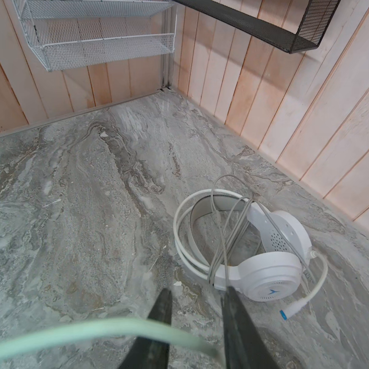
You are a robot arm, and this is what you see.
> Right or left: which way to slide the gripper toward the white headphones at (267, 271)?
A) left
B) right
B
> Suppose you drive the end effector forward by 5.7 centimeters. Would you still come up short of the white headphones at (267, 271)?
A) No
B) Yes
B
